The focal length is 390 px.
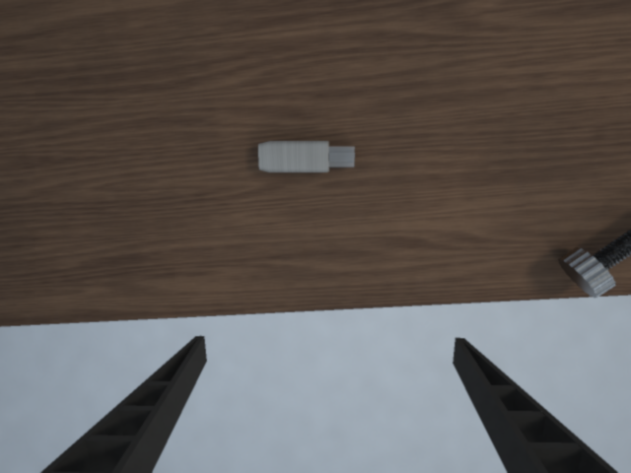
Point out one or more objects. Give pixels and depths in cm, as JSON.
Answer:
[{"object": "plug", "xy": [304, 156], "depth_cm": 22.4}, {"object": "bolt", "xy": [596, 265], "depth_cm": 21.7}]

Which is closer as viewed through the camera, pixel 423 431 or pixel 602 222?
pixel 602 222

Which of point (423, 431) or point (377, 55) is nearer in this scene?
point (377, 55)

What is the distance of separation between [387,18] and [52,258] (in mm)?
259

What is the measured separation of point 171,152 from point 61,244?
10.0 cm

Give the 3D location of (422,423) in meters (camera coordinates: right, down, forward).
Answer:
(0.347, 0.606, 1.262)

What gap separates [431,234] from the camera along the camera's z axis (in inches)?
9.60

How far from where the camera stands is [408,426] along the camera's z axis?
1.267 m

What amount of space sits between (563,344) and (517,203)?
116.8 cm

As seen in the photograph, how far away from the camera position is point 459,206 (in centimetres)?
23.8

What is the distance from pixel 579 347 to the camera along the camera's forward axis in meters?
1.165

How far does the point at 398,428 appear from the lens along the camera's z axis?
4.170ft

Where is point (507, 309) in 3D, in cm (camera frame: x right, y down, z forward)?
(56.4, 21.6, 114.6)

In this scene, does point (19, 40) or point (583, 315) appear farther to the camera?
point (583, 315)

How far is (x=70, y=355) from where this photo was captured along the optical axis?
1.262 metres

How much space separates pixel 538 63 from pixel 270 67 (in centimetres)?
15.0

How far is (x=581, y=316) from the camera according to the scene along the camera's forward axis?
1140 millimetres

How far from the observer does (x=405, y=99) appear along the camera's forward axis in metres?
0.224
